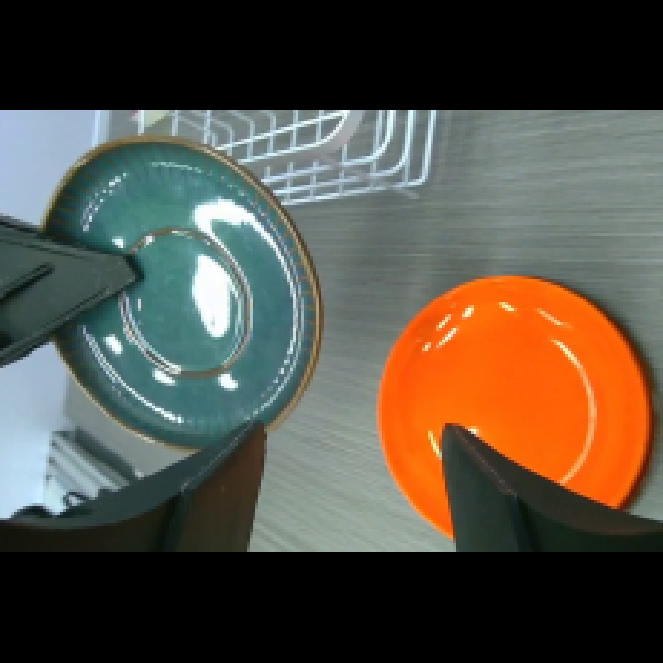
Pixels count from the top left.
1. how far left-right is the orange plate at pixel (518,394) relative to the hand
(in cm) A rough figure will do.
The left/right displacement of the orange plate at pixel (518,394) relative to the tool tip is 9 cm to the right.
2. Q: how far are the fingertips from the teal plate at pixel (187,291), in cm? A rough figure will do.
The teal plate at pixel (187,291) sits 11 cm from the gripper's fingertips.
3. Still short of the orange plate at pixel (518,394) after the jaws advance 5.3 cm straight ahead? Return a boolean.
true
